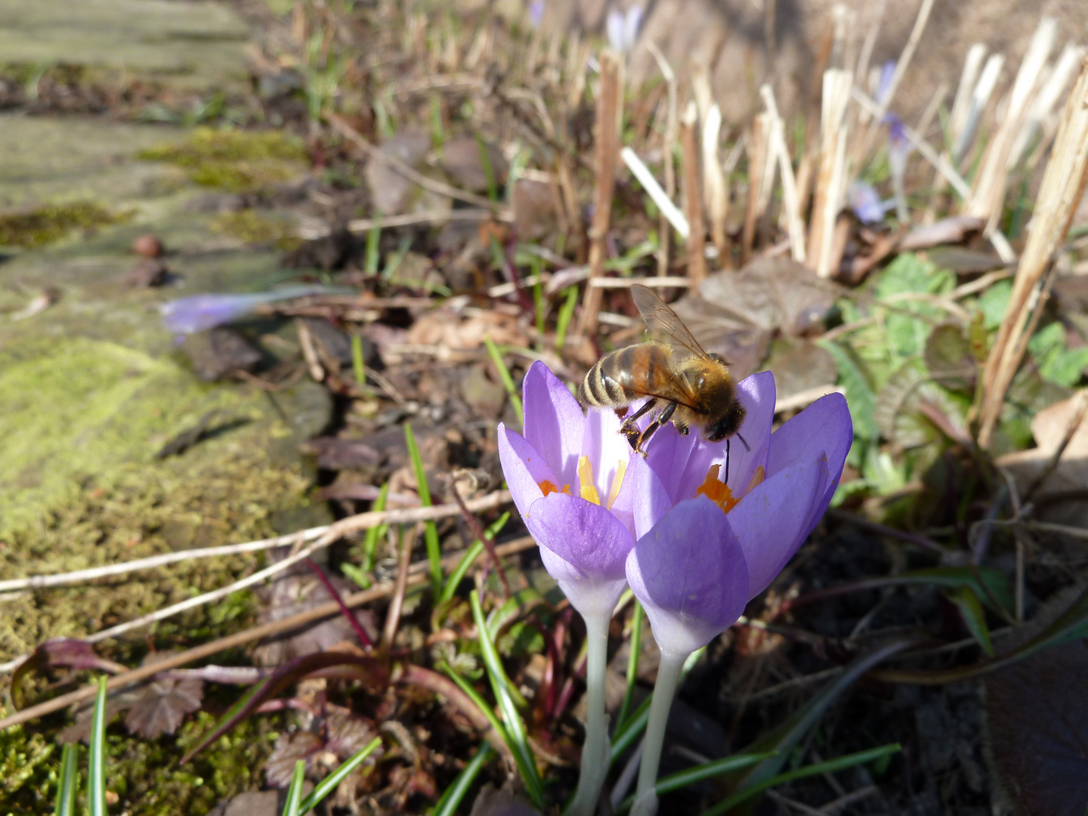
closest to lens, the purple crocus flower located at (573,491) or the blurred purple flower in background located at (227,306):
the purple crocus flower
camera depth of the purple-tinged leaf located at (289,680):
93 millimeters
